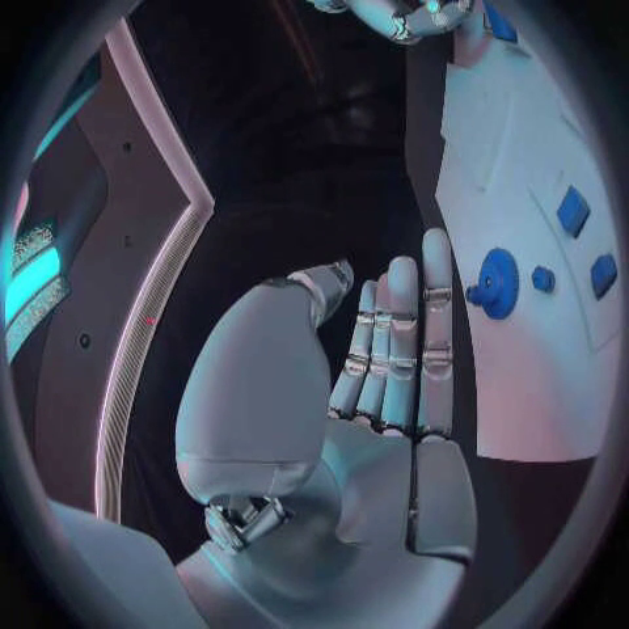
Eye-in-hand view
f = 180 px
> What's the depth of the surface at (174, 239) in this frame, in inches? Leave out the unit.
40.9
> Distance from camera: which is greater, the surface at (201, 311) or the surface at (212, 191)?
surface at (212, 191)
> Depth estimate for the surface at (282, 202), please. Report lengths in inches. Leave out the unit.
40.1
> Looking at this photo, what's the depth of the surface at (235, 273), in inches? Leave out the unit.
35.8
> Estimate the depth separation of the surface at (203, 247) relative to the surface at (363, 193). Report lengths in inches. Leave out the unit.
11.2
> Distance from the surface at (212, 191) to the surface at (174, 239), in inches? Leave out the unit.
19.3
